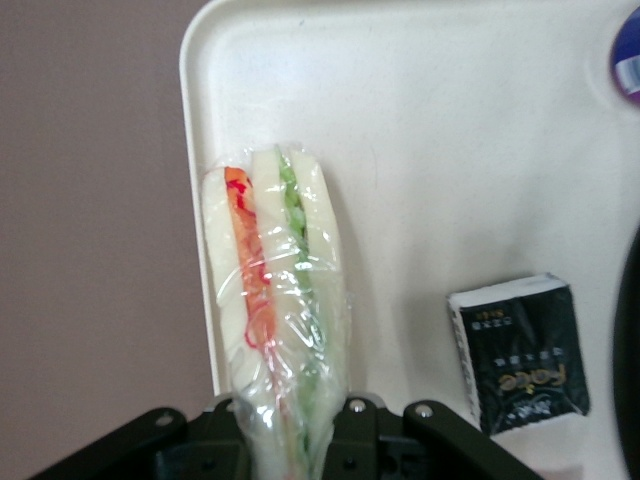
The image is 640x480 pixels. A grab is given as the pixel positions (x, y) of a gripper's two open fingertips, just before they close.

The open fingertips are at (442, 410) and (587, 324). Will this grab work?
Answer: Yes

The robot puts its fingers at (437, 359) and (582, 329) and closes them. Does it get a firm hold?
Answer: Yes

